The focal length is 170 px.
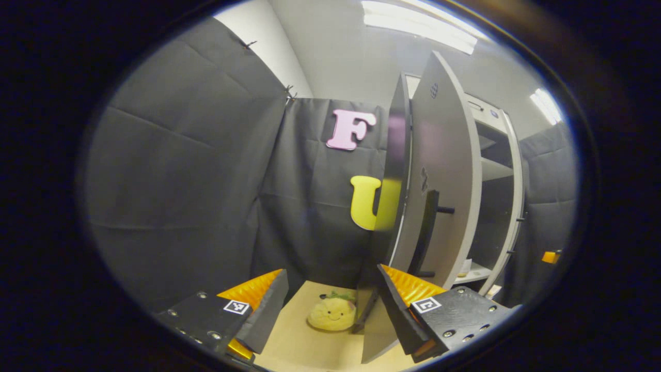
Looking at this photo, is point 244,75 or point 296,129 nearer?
point 244,75

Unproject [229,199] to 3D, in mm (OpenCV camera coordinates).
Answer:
(-548, 67, 771)

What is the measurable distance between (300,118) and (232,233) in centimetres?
105.5

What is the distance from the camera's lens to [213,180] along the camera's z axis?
654 mm

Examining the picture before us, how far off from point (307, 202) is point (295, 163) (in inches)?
12.40

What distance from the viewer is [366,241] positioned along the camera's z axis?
961 mm

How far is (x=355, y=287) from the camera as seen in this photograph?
3.094 feet

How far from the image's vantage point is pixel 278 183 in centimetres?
107.0

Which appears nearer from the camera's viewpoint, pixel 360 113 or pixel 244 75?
pixel 244 75

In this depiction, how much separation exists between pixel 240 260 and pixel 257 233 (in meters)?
0.252

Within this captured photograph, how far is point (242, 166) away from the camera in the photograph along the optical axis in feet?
2.815

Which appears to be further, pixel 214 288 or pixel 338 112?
pixel 338 112

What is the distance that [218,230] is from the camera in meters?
0.691

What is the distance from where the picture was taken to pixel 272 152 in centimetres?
111.5

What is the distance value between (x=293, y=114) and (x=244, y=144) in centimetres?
53.0

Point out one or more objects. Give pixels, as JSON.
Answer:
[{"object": "wooden table", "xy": [304, 346]}, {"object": "yellow plush toy", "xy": [331, 315]}, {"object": "cabinet shelf", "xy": [472, 272]}]

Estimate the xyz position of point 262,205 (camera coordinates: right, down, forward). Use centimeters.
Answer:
(-46.0, 13.2, 104.8)

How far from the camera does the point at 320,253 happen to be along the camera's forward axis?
3.251 ft
